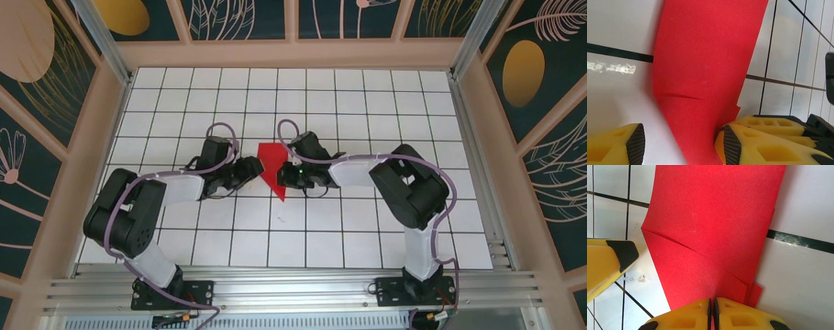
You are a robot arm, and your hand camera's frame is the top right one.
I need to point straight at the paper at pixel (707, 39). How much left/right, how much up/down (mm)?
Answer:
right: 16, up: 26
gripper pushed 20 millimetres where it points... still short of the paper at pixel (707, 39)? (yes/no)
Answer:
Yes.
